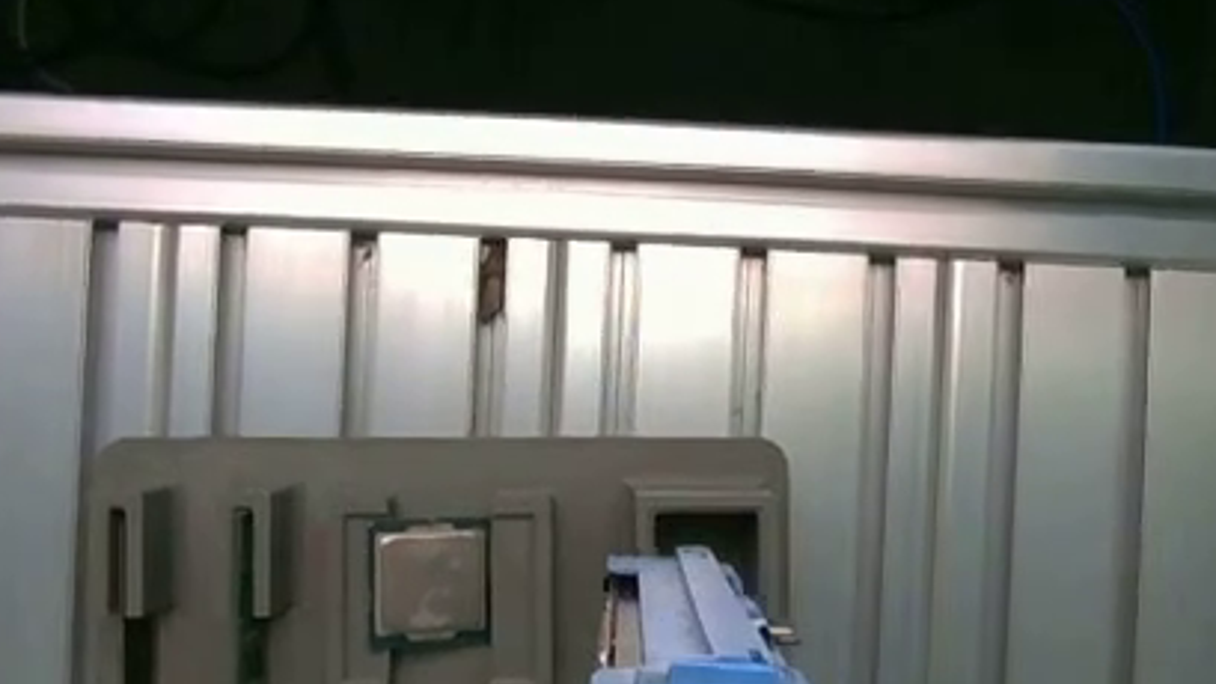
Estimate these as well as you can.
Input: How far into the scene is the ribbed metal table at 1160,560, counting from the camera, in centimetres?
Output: around 36.5 cm
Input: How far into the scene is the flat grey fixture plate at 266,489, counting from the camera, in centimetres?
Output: around 33.4 cm
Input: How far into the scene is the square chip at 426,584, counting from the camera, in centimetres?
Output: around 34.4 cm
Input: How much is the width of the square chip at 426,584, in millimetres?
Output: around 33 mm
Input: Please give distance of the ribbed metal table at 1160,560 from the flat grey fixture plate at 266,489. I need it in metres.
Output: around 0.272 m
